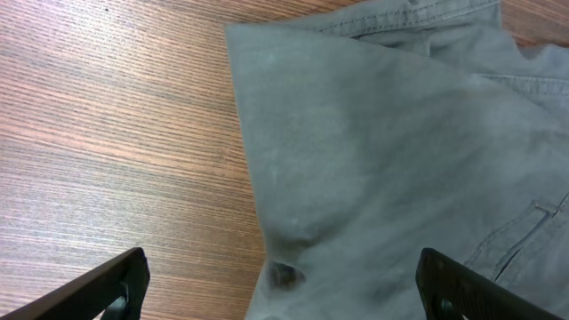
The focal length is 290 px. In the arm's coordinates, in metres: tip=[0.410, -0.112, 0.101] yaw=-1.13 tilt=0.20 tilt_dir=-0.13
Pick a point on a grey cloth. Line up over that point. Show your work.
Grey cloth: pixel (404, 112)
Spot straight below the gripper: (266, 165)
Gap right in the image ≈ 0.095 m
Gap up in the image ≈ 0.036 m
Image right, in the arm's axes = (cos(yaw), sin(yaw)) = (cos(-1.13), sin(-1.13)) = (0.427, -0.904)
Image up, in the arm's axes = (-sin(yaw), cos(yaw)) = (0.904, 0.427)
Move = gap right * image right + gap up * image up = 0.095 * (0.427, -0.904) + 0.036 * (0.904, 0.427) = (0.073, -0.071) m
New position = tip + move = (0.410, -0.112) + (0.073, -0.071) = (0.483, -0.183) m
Length of the move = sqrt(0.073^2 + (-0.071)^2) = 0.102 m
Lined up to begin with (within 0.02 m)? 0.102 >= 0.02, so no
